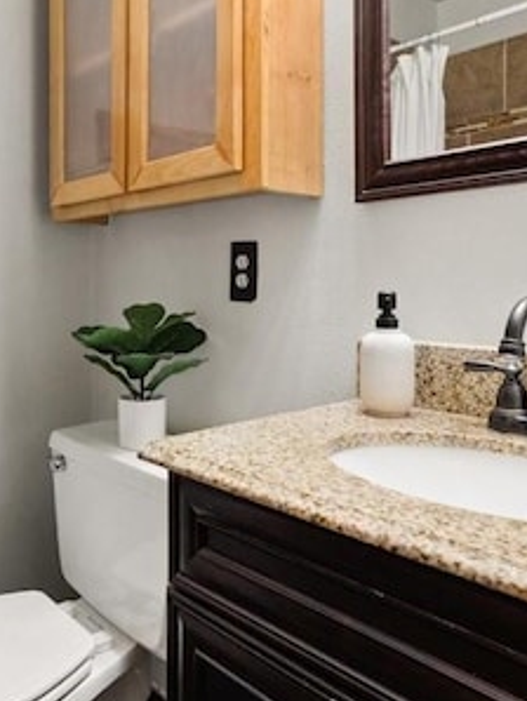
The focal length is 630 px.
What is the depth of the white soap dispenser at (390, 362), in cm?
98.9
